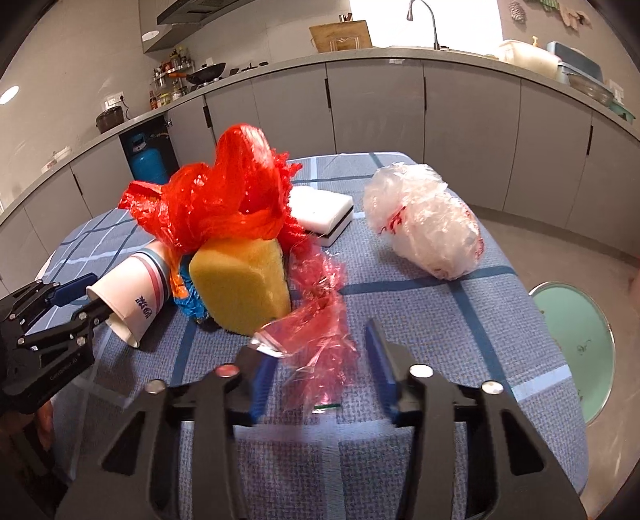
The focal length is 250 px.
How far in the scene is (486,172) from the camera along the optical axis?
2.889ft

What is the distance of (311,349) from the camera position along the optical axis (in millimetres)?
114

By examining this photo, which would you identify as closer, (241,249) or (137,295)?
(241,249)

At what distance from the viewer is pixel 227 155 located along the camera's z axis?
0.320 feet

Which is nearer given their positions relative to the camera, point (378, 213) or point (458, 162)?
point (378, 213)

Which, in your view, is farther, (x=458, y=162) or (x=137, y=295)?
(x=458, y=162)

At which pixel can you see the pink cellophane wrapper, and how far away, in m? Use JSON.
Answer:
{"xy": [317, 321], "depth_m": 0.122}

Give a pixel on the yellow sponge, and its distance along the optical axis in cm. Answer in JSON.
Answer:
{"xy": [245, 289], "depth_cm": 13.1}

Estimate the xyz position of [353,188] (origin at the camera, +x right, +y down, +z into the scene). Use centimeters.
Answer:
(4.3, -9.3, 31.5)

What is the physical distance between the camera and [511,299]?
15.0cm

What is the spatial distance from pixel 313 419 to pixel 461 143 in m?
1.126

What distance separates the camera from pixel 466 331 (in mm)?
141

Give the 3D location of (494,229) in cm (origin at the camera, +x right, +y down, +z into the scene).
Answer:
(83.5, -14.8, 97.3)

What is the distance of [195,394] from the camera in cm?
6.7

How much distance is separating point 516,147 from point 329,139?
0.886m

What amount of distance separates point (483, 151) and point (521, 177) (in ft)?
0.745

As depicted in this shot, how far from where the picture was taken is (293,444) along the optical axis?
0.341 ft

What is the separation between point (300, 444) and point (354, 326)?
0.280 ft

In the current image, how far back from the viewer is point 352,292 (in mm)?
185
